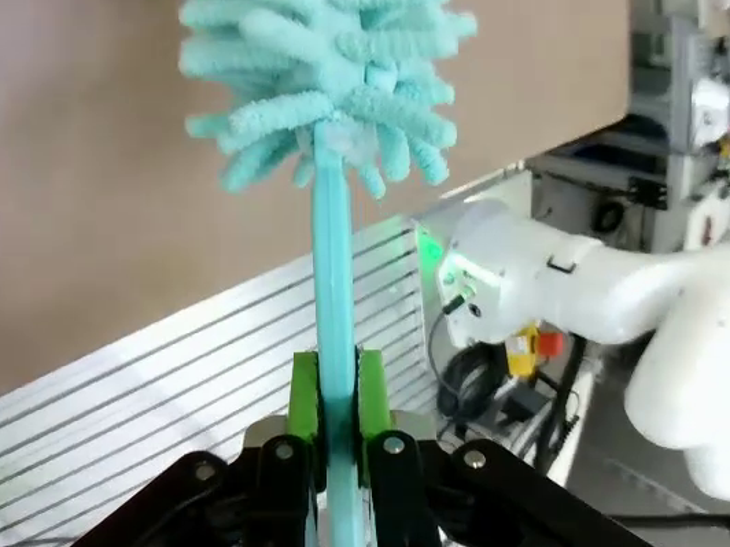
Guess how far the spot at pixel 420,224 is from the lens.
Around 61 centimeters.
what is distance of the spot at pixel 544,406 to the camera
Estimated at 80 centimeters.
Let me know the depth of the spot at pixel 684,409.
Depth: 39 centimeters.
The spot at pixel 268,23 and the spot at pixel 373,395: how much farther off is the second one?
by 4 centimeters
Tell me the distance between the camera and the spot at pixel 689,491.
Depth: 234 centimeters.
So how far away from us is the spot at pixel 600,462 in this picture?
It's 270 centimeters away.
